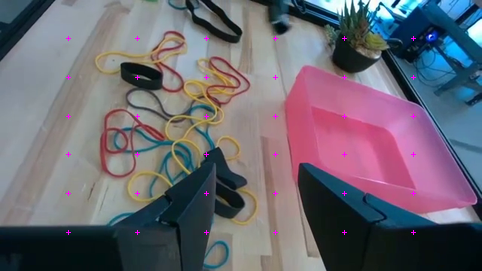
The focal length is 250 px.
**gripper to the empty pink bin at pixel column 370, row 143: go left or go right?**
right

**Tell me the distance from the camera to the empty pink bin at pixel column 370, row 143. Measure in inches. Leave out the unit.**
16.9

